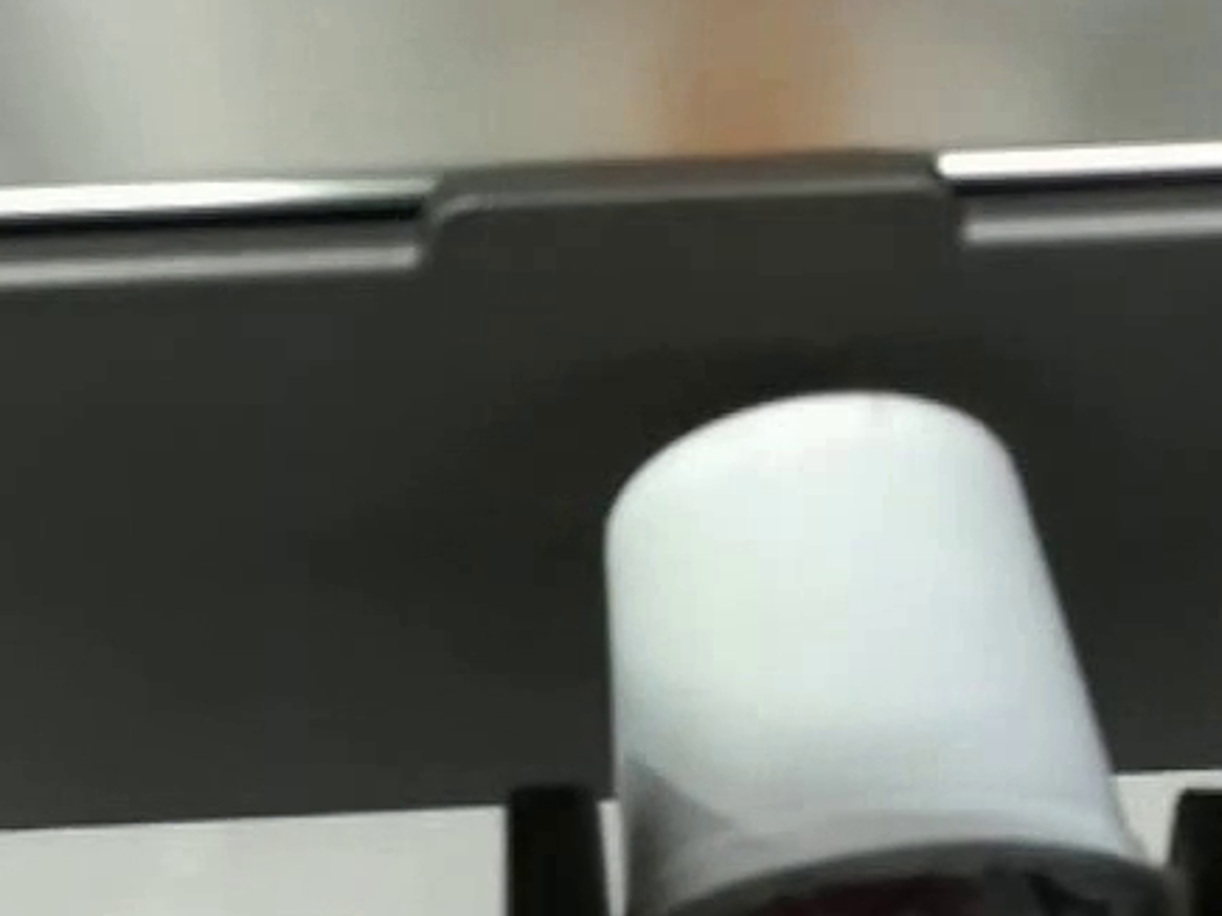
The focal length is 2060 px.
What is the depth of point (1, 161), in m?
0.189
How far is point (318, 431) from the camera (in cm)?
20.9
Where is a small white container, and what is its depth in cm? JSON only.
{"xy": [844, 630], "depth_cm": 16.0}
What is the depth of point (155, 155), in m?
0.189
